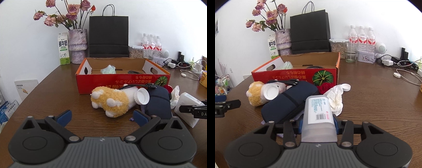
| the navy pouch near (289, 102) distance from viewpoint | 19.2 centimeters |
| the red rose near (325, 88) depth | 27.5 centimeters |
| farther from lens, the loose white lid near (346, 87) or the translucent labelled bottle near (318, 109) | The loose white lid |
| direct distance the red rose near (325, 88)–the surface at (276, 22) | 58.6 centimeters |
